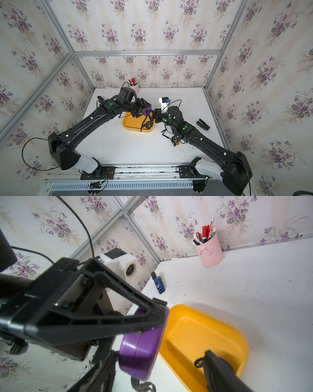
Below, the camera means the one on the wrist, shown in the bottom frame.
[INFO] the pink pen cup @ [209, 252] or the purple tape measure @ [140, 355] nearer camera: the purple tape measure
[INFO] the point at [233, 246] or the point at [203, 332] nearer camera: the point at [203, 332]
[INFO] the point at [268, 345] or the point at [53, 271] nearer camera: the point at [53, 271]
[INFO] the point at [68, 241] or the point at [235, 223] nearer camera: the point at [235, 223]
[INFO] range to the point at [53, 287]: 3.1in
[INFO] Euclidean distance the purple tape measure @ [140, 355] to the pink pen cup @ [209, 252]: 18.1in
